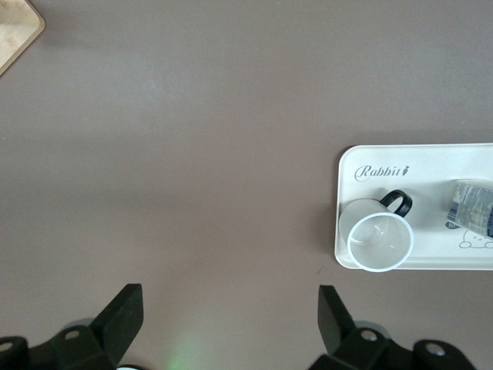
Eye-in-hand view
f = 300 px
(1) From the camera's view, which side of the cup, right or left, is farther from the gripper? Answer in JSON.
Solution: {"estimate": "right"}
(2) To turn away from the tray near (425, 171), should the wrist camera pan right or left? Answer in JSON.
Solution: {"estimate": "left"}
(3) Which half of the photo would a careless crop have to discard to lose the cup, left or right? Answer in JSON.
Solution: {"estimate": "right"}
